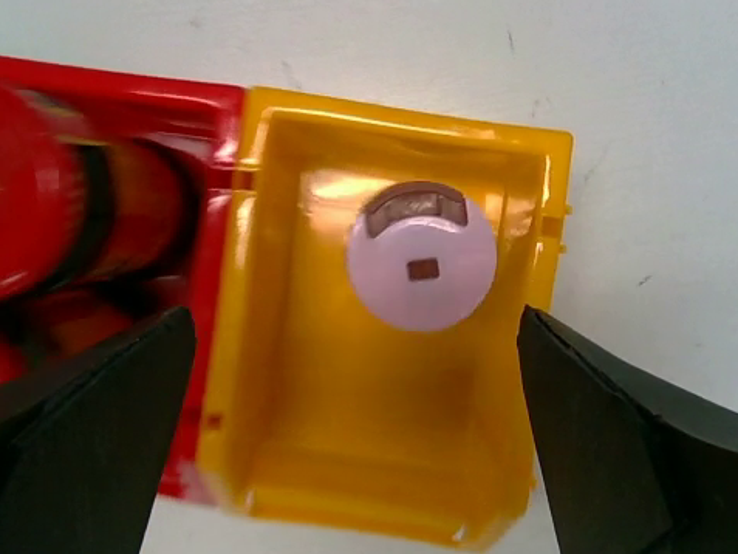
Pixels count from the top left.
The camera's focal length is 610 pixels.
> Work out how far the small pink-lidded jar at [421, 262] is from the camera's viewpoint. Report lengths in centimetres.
18.5
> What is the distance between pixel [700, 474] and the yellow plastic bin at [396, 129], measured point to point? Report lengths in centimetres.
17.2
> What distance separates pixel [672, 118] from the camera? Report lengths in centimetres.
28.7
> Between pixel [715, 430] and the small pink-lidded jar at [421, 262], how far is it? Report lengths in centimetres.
11.5
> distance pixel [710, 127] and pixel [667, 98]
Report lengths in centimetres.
2.5
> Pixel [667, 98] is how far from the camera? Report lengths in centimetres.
28.6
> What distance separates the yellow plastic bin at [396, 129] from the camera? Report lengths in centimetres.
21.8
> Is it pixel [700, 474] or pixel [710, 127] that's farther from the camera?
pixel [710, 127]
